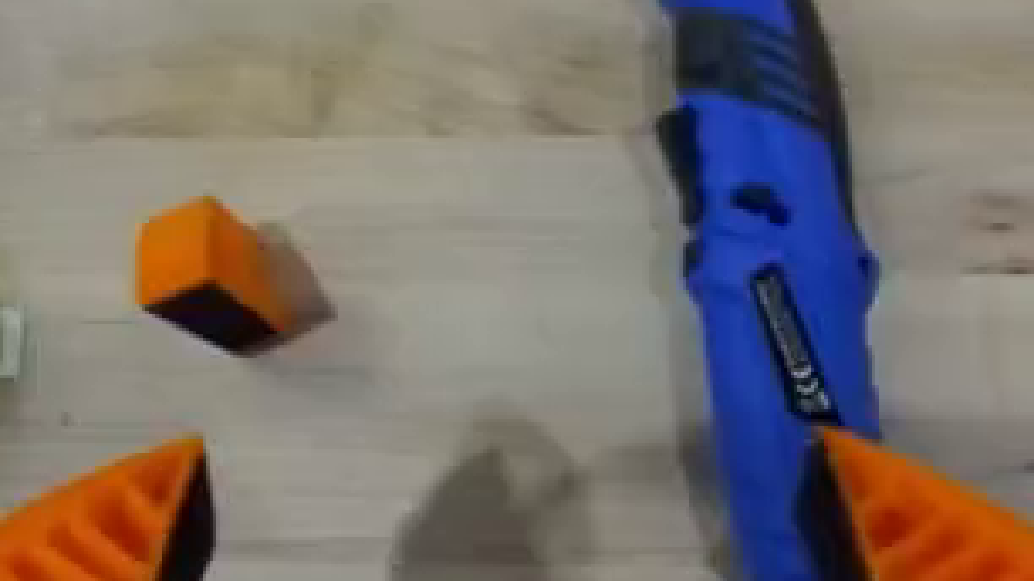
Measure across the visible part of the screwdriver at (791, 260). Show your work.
Real size ≈ 5.2 cm
Edge pixels: (686, 279), (866, 248)
Apparent size = √((866 − 686)² + (279 − 248)²) = 183 px
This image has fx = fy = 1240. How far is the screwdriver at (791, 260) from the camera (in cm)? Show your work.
Depth = focal length × real size / apparent size = 1240 × 5.2 / 183 = 35.2 cm
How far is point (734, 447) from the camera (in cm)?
35.2
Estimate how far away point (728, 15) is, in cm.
36.4
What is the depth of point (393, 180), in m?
0.40
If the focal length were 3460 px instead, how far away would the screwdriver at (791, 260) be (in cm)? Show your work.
Depth = focal length × real size / apparent size = 3460 × 5.2 / 183 = 98.3 cm
